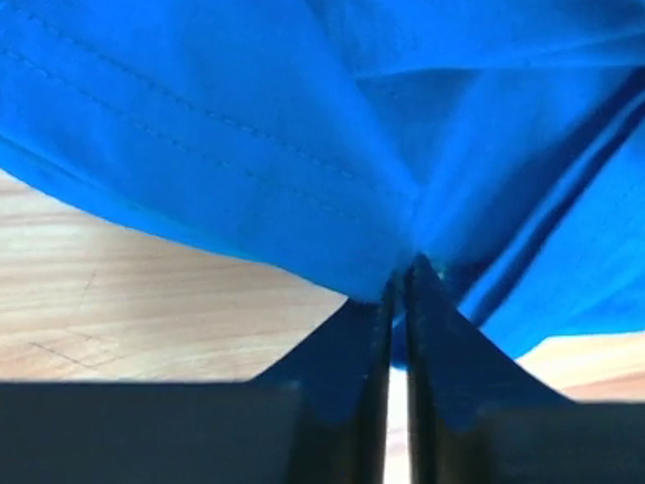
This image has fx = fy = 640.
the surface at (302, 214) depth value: 0.127 metres
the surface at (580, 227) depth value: 0.143 metres
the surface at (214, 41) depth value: 0.111 metres
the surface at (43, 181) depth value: 0.118 metres
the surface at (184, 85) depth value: 0.115 metres
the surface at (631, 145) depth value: 0.136 metres
